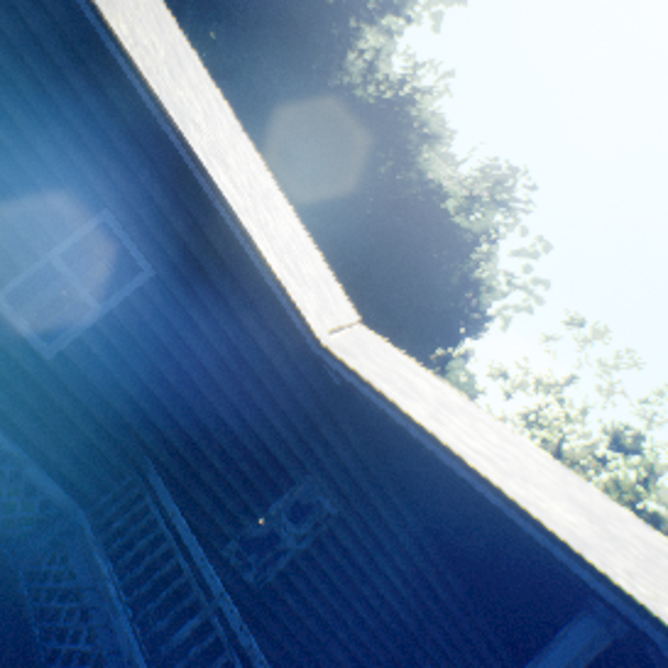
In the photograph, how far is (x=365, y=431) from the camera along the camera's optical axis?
1123 centimetres

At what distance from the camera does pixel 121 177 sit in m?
8.25

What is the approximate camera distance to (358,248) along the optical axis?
46.1 metres

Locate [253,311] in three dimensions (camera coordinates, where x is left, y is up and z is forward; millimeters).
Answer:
(1060, 329, 9917)

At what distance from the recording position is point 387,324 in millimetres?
44240

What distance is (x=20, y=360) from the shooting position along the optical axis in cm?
852

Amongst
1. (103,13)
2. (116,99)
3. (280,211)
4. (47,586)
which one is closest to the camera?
(103,13)

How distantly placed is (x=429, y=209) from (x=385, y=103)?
7889 mm

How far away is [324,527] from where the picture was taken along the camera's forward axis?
12.1 meters

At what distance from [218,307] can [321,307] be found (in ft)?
6.22

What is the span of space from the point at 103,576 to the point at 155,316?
9.34ft

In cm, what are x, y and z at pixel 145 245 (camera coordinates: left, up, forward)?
(219, 103, 876)

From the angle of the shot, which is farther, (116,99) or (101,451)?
(101,451)

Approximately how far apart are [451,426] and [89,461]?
167 inches

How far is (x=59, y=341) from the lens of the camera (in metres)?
8.72

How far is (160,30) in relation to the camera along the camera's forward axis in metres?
9.89

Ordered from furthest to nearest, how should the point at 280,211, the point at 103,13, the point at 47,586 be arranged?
the point at 280,211 → the point at 47,586 → the point at 103,13

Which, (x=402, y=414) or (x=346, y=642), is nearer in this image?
(x=402, y=414)

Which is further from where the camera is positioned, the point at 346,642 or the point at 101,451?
the point at 346,642

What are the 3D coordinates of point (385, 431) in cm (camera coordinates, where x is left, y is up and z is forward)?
(-52, -106, 982)

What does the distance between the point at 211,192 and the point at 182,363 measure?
2.81m

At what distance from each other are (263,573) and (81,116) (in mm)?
7154

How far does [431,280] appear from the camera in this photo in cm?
4424
